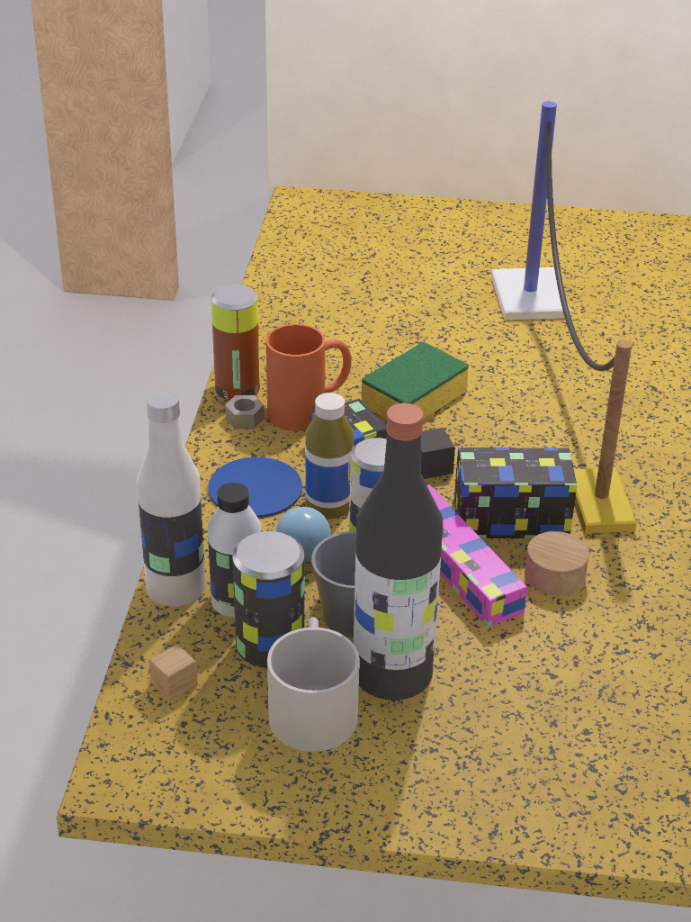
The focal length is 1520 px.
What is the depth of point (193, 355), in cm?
331.8
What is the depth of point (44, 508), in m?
2.894
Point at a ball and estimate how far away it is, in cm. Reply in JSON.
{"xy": [305, 528], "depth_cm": 153.1}
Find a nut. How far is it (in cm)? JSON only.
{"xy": [244, 411], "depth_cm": 174.1}
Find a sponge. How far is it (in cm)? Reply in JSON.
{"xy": [416, 381], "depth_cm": 176.2}
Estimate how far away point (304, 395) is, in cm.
171.9
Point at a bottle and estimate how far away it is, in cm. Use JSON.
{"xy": [328, 457], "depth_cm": 157.3}
